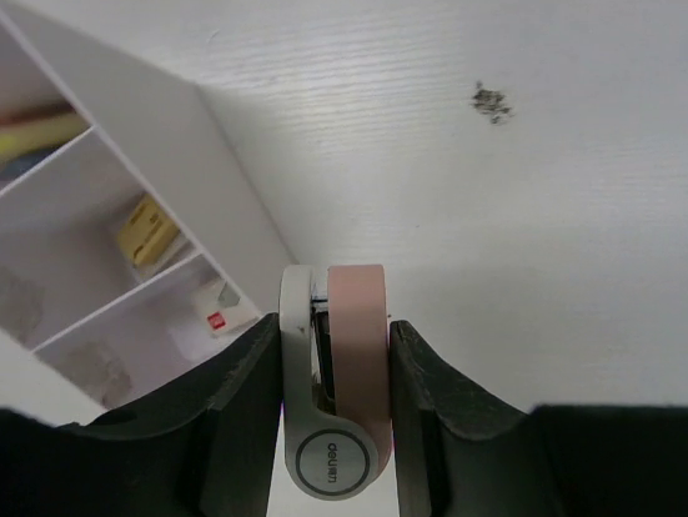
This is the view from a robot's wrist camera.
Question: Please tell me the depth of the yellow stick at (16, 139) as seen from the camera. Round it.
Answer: About 0.20 m from the camera.

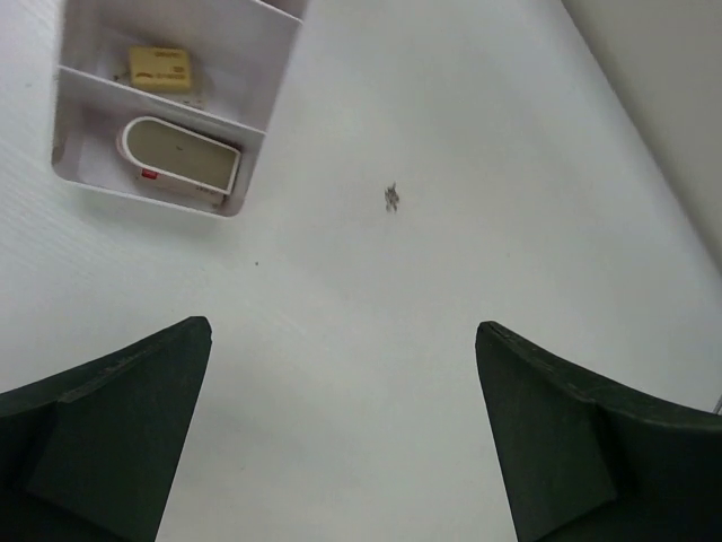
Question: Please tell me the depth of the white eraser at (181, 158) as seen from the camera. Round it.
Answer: About 0.25 m from the camera.

